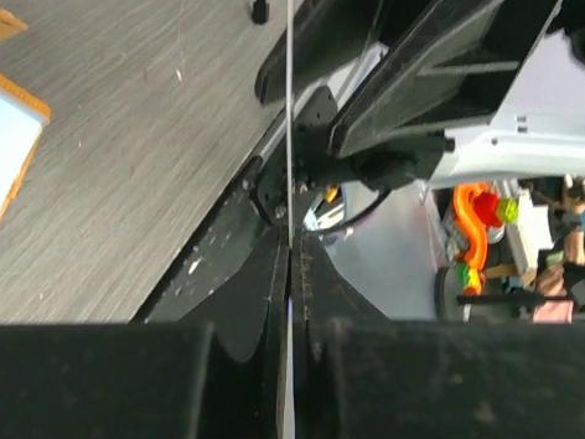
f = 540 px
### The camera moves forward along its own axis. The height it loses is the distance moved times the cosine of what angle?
58°

